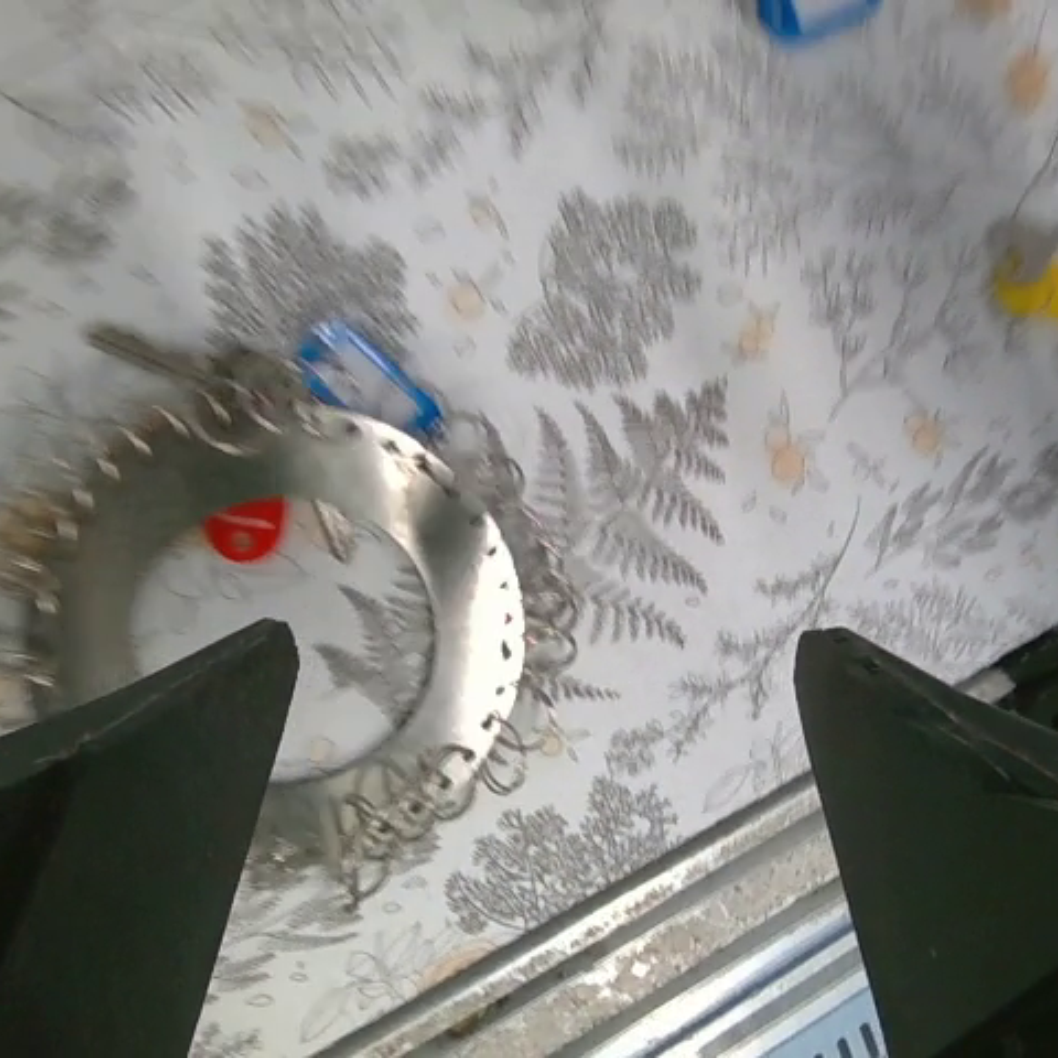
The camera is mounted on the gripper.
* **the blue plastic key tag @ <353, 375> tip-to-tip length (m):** 0.05
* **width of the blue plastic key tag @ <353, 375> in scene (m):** 0.02
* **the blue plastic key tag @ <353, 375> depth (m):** 0.25
